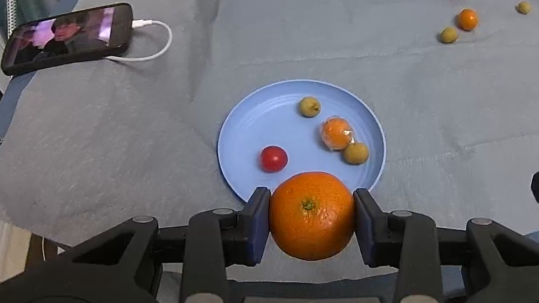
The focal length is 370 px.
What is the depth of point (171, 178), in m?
0.343
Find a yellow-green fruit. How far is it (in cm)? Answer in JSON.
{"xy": [309, 106], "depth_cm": 47.1}
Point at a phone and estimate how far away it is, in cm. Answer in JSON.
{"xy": [93, 33], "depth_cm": 33.7}
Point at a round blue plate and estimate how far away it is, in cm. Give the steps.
Pixel: (268, 117)
Edges: (217, 145), (382, 129)
Apparent size = √((382 − 217)² + (145 − 129)²) = 166 px
Actual size ≈ 20.1 cm
Depth = focal length × actual size ÷ apparent size = 370 × 20.1 ÷ 166 = 44.8 cm
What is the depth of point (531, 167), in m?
0.437
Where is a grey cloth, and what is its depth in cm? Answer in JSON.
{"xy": [104, 144], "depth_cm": 29.7}
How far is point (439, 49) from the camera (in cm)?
58.1
